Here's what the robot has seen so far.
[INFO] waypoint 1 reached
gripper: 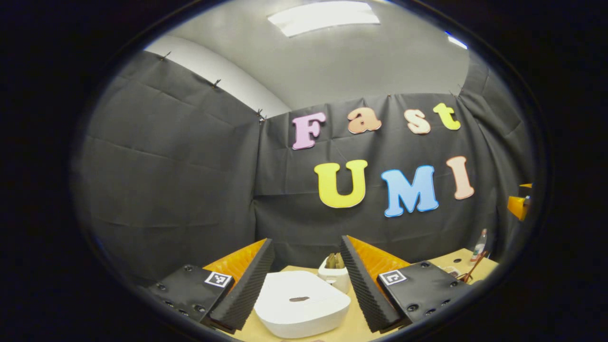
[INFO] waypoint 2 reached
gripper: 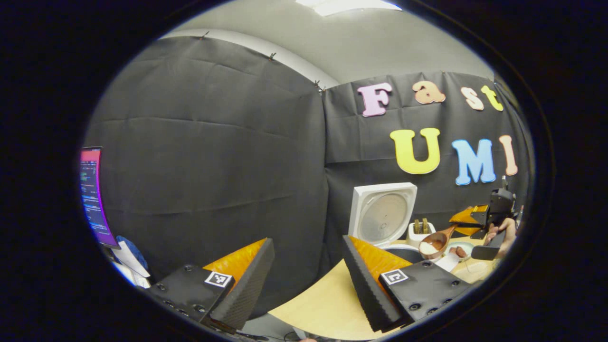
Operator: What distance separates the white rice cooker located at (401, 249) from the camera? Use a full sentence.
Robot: The z-distance from the camera to the white rice cooker located at (401, 249) is 41.5 cm.
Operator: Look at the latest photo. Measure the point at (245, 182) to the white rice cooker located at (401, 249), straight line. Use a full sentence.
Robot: The distance of the point at (245, 182) from the white rice cooker located at (401, 249) is about 75.6 cm.
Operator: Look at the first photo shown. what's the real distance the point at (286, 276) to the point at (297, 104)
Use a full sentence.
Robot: Between the point at (286, 276) and the point at (297, 104), the distance is 320.9 cm.
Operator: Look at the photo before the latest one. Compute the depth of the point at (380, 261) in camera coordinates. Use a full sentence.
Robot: As far as I can tell, the point at (380, 261) is 8.5 cm from the camera.
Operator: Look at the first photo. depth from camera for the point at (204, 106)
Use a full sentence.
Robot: The point at (204, 106) appears at a camera distance of 79.3 cm.
